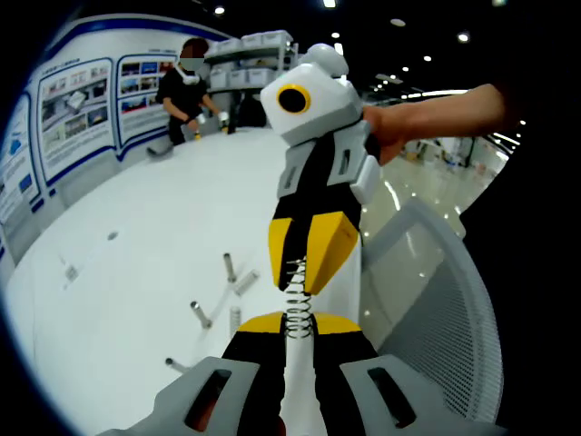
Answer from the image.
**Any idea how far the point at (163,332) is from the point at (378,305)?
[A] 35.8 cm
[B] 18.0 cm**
A

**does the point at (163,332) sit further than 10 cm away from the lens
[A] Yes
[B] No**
A

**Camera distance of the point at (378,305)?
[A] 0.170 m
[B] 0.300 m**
B

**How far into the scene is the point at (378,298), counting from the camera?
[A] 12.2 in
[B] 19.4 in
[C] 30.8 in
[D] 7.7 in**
A

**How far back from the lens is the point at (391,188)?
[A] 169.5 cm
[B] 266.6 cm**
B

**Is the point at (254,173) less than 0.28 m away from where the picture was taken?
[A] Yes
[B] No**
B

